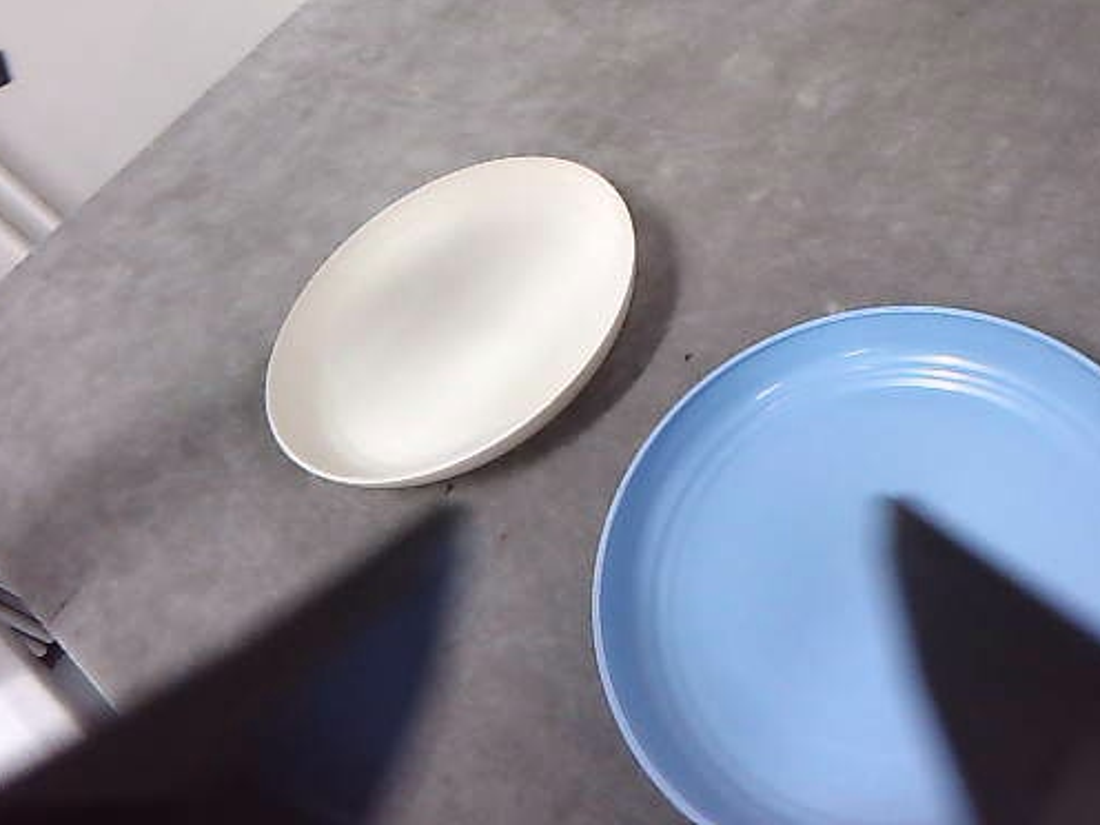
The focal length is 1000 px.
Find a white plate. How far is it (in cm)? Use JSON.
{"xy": [455, 324], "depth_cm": 51.0}
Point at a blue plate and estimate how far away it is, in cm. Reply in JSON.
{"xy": [755, 657], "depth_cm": 34.3}
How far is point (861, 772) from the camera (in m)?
0.309
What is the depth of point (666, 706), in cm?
33.8
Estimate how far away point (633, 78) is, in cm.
59.2
